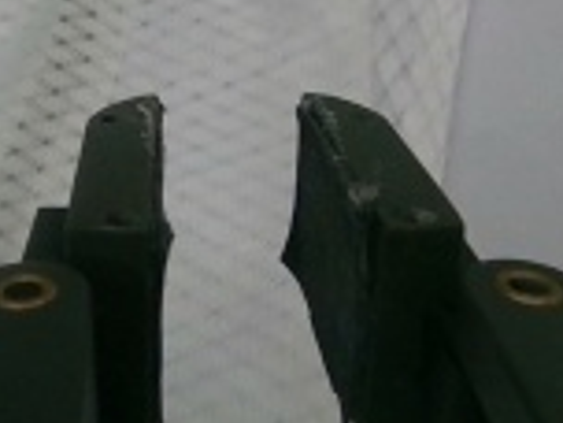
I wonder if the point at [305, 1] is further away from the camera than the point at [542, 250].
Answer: Yes
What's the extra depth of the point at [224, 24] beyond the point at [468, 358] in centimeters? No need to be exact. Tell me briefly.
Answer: About 12 cm.
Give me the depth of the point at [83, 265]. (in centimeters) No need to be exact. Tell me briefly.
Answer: Around 8 cm.
